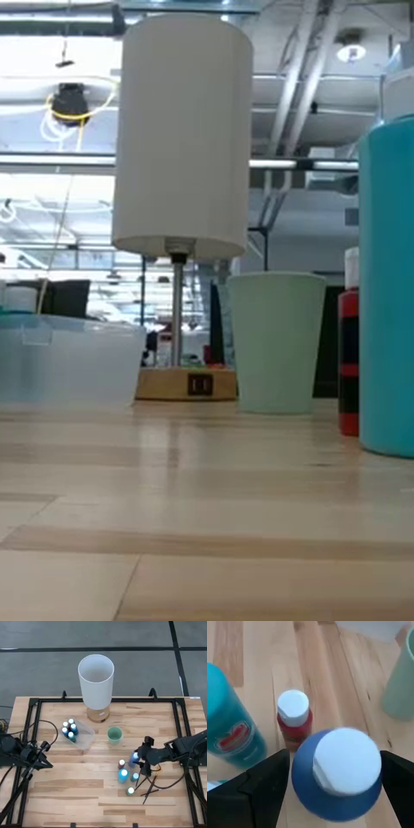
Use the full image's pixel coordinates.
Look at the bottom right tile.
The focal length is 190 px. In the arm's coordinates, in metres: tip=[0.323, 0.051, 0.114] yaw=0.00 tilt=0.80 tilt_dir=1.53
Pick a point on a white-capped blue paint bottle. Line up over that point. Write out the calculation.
White-capped blue paint bottle: at (336, 773)
Going straight down, the gripper lands at: (336, 757)
Gap right in the picture ≈ -0.005 m
Gap up in the picture ≈ -0.016 m
Picture right, in the arm's axes = (cos(yaw), sin(yaw)) = (cos(0.00), sin(0.00)) = (1.000, 0.000)
Picture up, in the arm's axes = (-sin(yaw), cos(yaw)) = (0.000, 1.000)
Move = gap right × picture right + gap up × picture up = -0.005 × (1.000, 0.000) + (-0.016) × (0.000, 1.000) = (-0.005, -0.016) m
Goal = tip + move = (0.323, 0.051) + (-0.005, -0.016) = (0.318, 0.035) m
Length of the move = √((-0.005)² + (-0.016)²) = 0.017 m
Lined up already (within 0.02 m)? 0.017 < 0.02, so yes
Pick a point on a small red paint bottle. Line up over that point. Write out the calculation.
Small red paint bottle: at (293, 717)
Going straight down, the gripper lands at: (336, 757)
Gap right in the picture ≈ -0.029 m
Gap up in the picture ≈ 0.041 m
Picture right, in the arm's axes = (cos(yaw), sin(yaw)) = (cos(0.00), sin(0.00)) = (1.000, 0.000)
Picture up, in the arm's axes = (-sin(yaw), cos(yaw)) = (0.000, 1.000)
Move = gap right × picture right + gap up × picture up = -0.029 × (1.000, 0.000) + 0.041 × (0.000, 1.000) = (-0.029, 0.041) m
Goal = tip + move = (0.323, 0.051) + (-0.029, 0.041) = (0.294, 0.092) m
Length of the move = √((-0.029)² + 0.041²) = 0.050 m
Lined up already (within 0.02 m)? 0.050 ≥ 0.02, so no
